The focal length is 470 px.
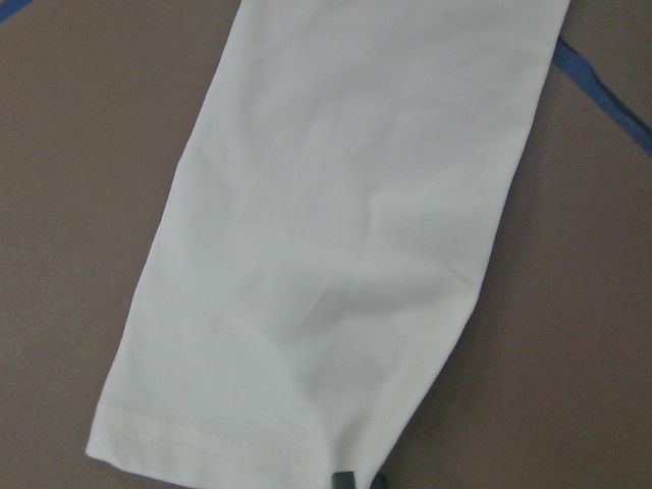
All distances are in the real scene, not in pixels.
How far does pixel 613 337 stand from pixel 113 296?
0.181 m

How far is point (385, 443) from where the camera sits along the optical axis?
15.3cm

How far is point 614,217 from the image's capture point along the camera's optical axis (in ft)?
0.547

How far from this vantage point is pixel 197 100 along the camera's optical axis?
0.201 metres

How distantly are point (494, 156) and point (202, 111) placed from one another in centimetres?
11.9

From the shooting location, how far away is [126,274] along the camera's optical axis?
18.6 centimetres

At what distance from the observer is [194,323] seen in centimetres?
17.6

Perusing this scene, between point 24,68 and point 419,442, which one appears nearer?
point 419,442

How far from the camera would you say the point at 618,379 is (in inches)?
6.07

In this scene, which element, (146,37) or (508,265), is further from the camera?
(146,37)

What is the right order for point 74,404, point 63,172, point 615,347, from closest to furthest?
1. point 615,347
2. point 74,404
3. point 63,172

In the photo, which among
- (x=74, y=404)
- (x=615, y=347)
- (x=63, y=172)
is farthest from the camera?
(x=63, y=172)

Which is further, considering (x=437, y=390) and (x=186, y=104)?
(x=186, y=104)

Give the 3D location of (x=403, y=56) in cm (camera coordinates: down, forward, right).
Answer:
(-7.7, 19.0, 3.1)

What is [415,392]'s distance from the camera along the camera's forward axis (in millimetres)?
156

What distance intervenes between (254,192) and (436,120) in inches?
2.98

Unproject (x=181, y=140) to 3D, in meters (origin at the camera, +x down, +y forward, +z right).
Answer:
(-0.045, 0.197, -0.060)

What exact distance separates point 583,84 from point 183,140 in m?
0.159

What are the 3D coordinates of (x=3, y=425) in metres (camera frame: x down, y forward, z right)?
(0.068, 0.178, -0.122)

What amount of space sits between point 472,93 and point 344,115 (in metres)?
0.050

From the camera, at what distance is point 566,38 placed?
18.5 centimetres

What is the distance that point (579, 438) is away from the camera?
15.2 centimetres

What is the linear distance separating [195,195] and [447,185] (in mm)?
98
